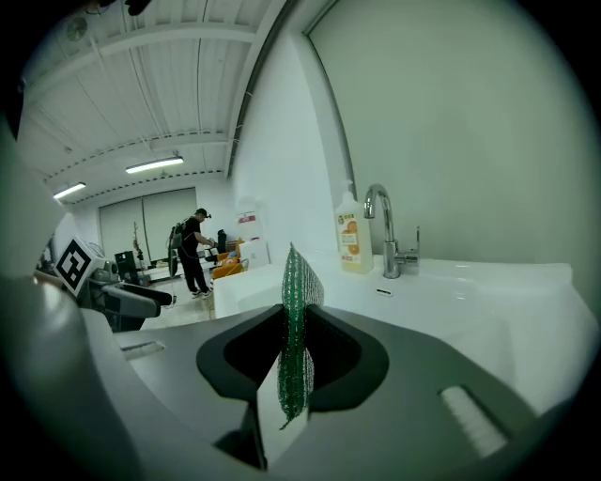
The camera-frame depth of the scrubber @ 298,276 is 11.4 cm.
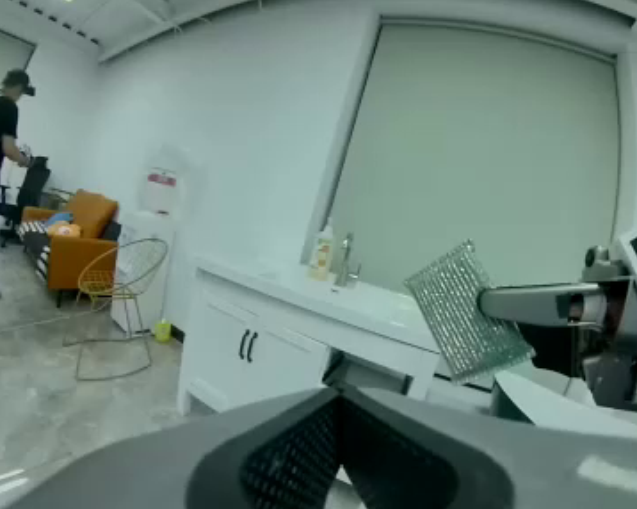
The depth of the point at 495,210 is 113.8 cm.
